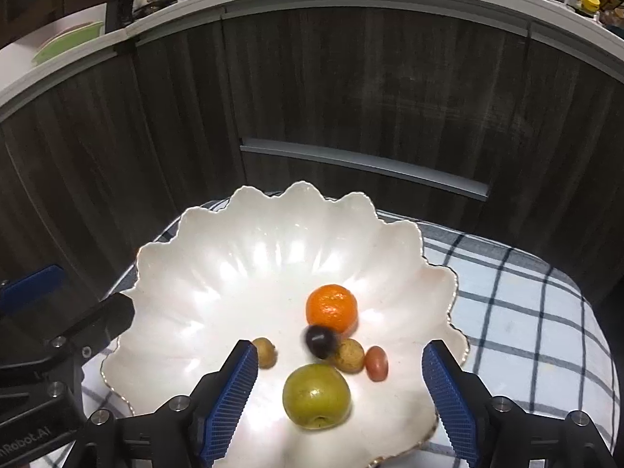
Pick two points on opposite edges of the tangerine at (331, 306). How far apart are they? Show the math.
True size ≈ 4.3 cm
Edge pixels: (307, 299), (357, 314)
Size in the image = √((357 - 307)² + (314 - 299)²) = 52 px
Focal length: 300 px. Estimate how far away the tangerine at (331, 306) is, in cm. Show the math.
Depth = focal length × true size / size in the image = 300 × 4.3 / 52 = 24.8 cm
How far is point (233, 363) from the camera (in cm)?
9.7
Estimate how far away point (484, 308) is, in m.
0.276
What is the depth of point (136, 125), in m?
0.670
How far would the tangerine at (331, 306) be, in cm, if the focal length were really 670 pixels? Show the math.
Depth = focal length × true size / size in the image = 670 × 4.3 / 52 = 55.4 cm
